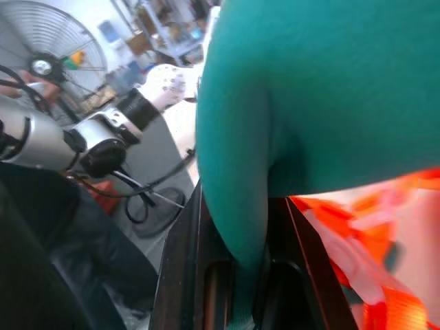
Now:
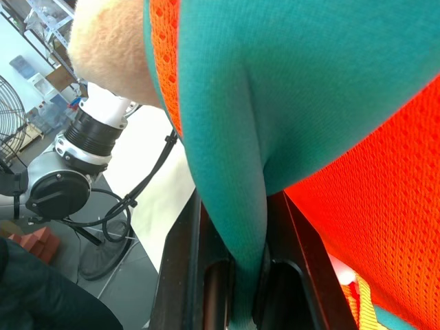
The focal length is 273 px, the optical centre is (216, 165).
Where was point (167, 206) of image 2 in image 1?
hidden
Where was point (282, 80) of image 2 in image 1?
moved
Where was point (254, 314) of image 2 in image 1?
on the gripper
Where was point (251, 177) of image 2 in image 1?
moved
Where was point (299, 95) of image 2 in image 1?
moved
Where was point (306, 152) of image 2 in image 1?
moved
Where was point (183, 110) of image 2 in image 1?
moved
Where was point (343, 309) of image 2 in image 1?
on the gripper
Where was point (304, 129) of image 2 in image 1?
moved
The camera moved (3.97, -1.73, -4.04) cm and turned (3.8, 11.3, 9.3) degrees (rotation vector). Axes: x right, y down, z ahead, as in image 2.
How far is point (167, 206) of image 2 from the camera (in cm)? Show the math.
Same point in image 1: hidden, so can't triangulate
Estimated depth ≈ 39.8 cm
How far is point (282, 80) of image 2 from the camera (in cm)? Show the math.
Same point in image 1: it moved, so can't triangulate
Estimated depth ≈ 5.5 cm
